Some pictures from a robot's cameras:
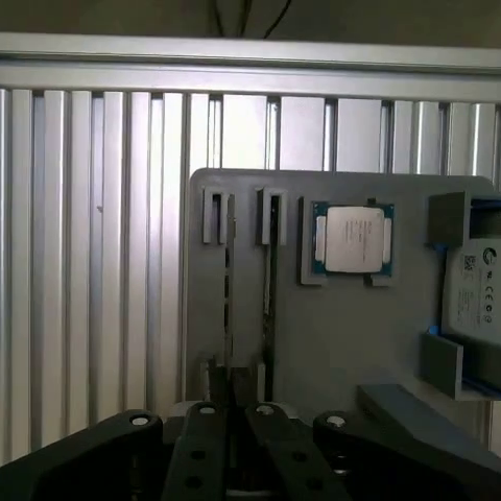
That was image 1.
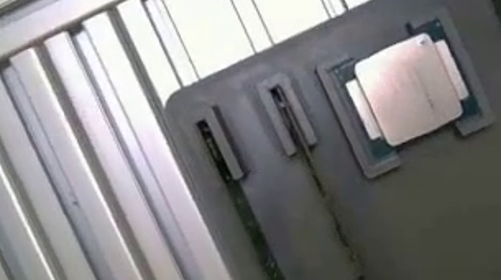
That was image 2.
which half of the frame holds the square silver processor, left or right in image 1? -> Right
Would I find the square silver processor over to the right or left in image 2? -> Right
